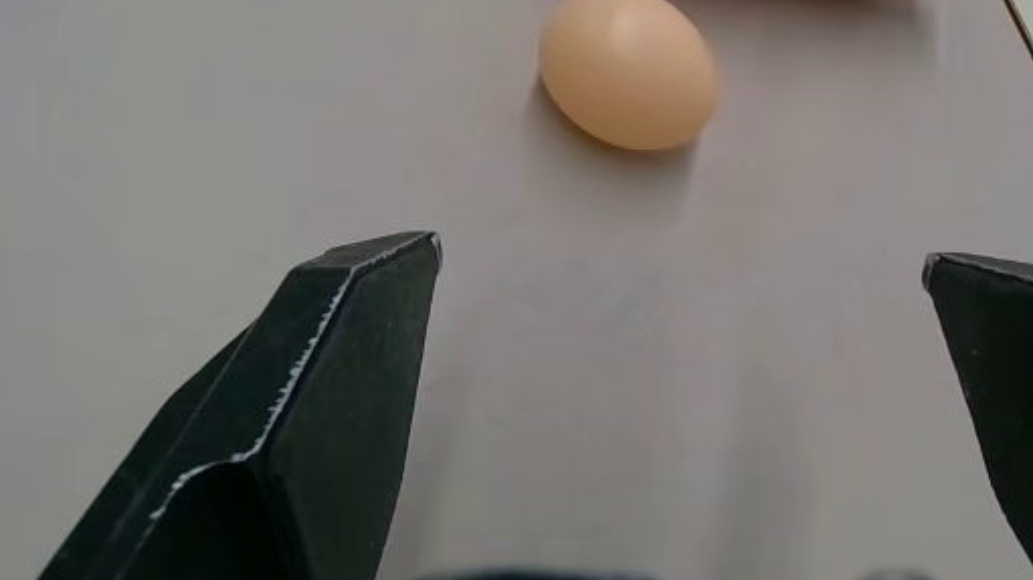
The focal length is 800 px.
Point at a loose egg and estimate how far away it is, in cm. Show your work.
Position in the image: (629, 65)
Edges: (552, 10), (702, 127)
Size in pixels = √((702 - 552)² + (127 - 10)²) = 190 px
Real size ≈ 4.7 cm
Distance = focal length × real size / size in pixels = 800 × 4.7 / 190 = 19.8 cm
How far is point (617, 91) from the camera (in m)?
0.189
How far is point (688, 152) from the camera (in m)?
0.217
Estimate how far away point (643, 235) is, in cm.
20.0
